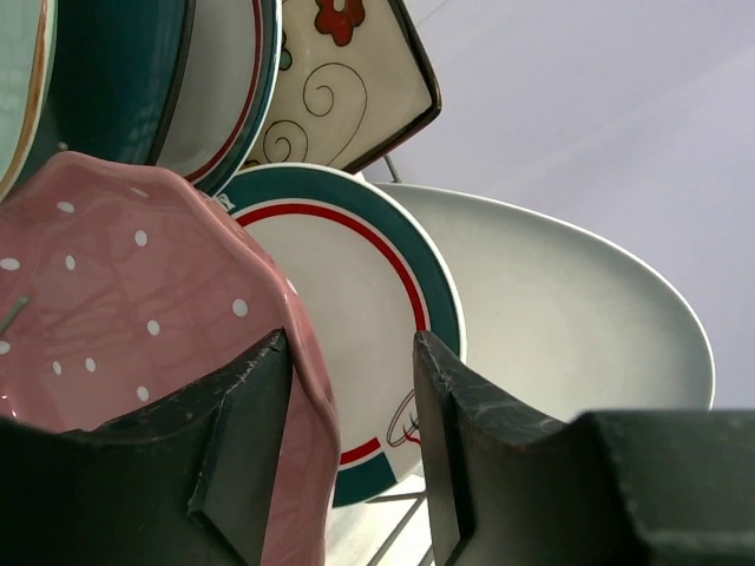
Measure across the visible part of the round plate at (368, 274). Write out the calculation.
Real size ≈ 17.1 cm
Edges: (306, 165), (419, 461)
Size in pixels = sqrt((419 - 306)^2 + (461 - 165)^2) = 317 px
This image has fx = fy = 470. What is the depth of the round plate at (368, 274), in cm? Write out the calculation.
Depth = focal length * real size / size in pixels = 470 * 17.1 / 317 = 25.4 cm
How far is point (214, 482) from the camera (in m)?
0.080
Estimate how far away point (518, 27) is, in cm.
55.9
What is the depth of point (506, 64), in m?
0.576
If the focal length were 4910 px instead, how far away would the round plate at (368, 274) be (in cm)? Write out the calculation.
Depth = focal length * real size / size in pixels = 4910 * 17.1 / 317 = 264.9 cm
